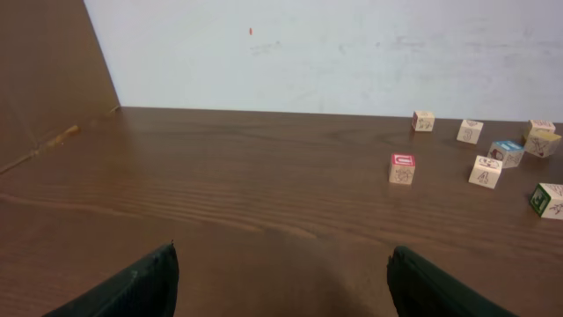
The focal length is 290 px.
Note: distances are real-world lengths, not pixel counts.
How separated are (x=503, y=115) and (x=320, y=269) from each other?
1.664 feet

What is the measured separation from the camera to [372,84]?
0.557 meters

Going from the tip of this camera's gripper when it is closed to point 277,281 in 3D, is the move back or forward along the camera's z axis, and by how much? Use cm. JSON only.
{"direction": "forward", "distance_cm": 17.7}

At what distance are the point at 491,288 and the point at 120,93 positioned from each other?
0.756 metres

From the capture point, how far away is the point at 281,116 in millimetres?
601

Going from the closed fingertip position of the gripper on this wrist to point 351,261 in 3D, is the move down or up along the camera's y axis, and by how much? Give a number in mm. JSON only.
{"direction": "down", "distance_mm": 70}

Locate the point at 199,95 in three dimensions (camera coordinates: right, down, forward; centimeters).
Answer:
(-18.9, -14.1, 63.7)

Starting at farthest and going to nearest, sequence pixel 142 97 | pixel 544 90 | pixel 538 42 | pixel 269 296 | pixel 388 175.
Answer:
pixel 142 97 → pixel 544 90 → pixel 538 42 → pixel 388 175 → pixel 269 296

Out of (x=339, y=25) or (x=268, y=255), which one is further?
(x=339, y=25)

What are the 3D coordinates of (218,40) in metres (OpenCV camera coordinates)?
(-0.129, -0.233, 0.565)

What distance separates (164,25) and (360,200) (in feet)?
1.657

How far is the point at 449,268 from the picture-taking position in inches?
10.89

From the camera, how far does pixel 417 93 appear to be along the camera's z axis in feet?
1.813

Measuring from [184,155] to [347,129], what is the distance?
0.977ft

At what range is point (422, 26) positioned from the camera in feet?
1.610

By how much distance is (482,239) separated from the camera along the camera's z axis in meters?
0.306

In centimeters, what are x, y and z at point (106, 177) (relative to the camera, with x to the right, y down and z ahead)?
(-27.2, 2.9, 43.6)

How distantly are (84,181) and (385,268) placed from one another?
1.430 feet

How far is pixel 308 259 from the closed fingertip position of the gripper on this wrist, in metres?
0.211

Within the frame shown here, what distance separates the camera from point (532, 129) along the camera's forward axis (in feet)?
1.500

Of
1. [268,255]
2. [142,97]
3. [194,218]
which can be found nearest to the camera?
[268,255]

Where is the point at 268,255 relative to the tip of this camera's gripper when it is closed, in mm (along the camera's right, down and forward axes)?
(-15, 68, 203)

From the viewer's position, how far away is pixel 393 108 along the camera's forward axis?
57.7cm

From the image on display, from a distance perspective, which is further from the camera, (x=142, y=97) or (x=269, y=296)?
(x=142, y=97)

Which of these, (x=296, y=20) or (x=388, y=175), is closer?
(x=388, y=175)

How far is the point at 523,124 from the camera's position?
53.0 centimetres

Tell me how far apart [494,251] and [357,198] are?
0.152 m
